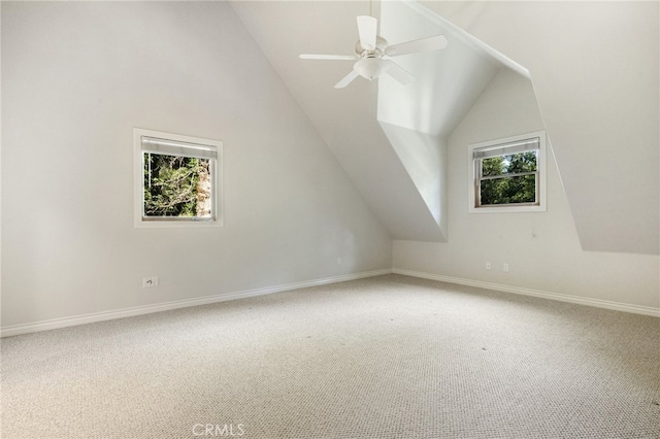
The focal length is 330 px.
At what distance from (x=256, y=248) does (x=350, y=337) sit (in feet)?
6.53

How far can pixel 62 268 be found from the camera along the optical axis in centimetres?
309

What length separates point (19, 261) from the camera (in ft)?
9.53

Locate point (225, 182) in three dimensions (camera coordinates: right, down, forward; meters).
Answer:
(-1.28, -0.45, 4.06)

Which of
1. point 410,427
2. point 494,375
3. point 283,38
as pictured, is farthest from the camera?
point 283,38

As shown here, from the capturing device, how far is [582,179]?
10.6 ft

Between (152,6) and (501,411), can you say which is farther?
(152,6)

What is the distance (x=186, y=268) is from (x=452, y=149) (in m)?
4.11

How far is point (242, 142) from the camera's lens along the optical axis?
4.21 metres

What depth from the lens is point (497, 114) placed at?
452cm

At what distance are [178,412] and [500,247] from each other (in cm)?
431

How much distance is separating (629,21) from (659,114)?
32.3 inches

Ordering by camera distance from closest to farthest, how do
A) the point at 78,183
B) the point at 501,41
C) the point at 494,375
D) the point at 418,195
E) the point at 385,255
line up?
the point at 494,375, the point at 501,41, the point at 78,183, the point at 418,195, the point at 385,255

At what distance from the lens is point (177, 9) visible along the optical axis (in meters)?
3.72

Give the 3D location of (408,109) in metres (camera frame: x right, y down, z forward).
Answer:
(1.00, -1.40, 4.21)

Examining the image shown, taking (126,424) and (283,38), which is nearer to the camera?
(126,424)

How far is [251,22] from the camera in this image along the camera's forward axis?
4.06 m

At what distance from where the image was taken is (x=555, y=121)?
9.64 feet

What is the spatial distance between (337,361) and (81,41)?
12.2ft

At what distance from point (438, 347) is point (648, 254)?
2684 millimetres

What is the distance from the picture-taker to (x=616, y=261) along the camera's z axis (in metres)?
3.65

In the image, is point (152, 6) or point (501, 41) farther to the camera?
point (152, 6)

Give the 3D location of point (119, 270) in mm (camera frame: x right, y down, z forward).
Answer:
(-2154, 522, 3383)
